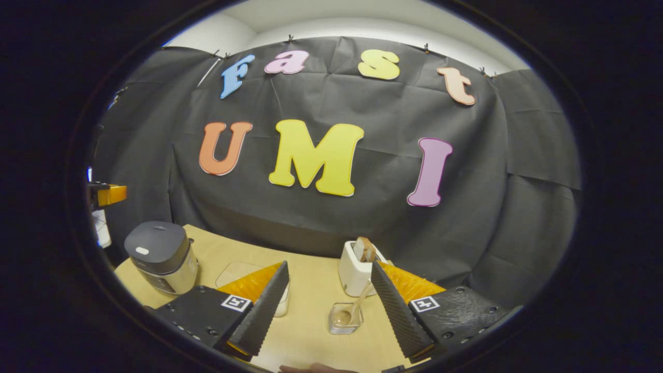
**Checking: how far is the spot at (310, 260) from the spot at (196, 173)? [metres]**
approx. 0.826 metres

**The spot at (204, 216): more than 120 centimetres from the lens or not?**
no

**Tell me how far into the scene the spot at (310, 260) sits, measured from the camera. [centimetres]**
approx. 75.4 centimetres

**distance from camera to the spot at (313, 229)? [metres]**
approx. 0.732 metres

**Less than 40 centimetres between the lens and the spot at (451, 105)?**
no

